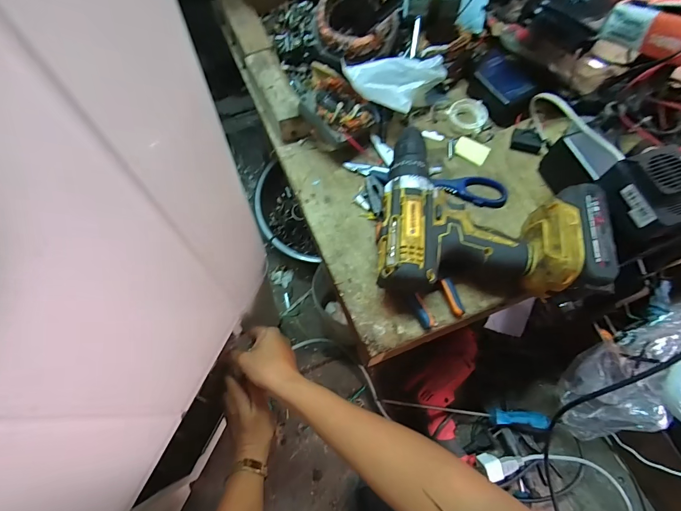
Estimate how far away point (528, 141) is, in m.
0.437
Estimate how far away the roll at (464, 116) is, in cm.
45.9
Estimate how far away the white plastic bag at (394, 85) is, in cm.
43.1
